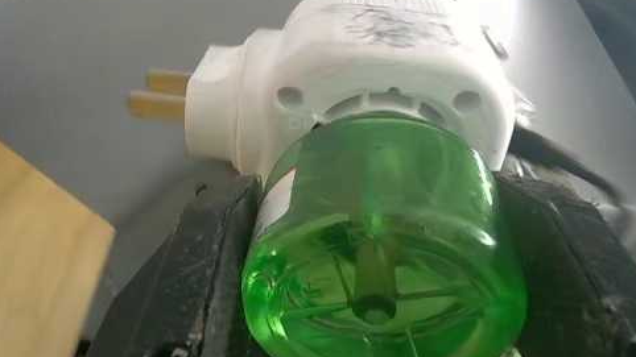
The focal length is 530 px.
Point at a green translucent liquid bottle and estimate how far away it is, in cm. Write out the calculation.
Position in the image: (385, 287)
Endpoints: (243, 297), (499, 222)
Span in the image = sqrt((499 - 243)^2 + (297 - 222)^2) = 267 px
True span: about 4.0 cm
Depth = focal length * true span / span in the image = 530 * 4.0 / 267 = 7.9 cm
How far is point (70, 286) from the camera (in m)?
0.448
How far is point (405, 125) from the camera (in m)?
0.089
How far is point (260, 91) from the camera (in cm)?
11.2
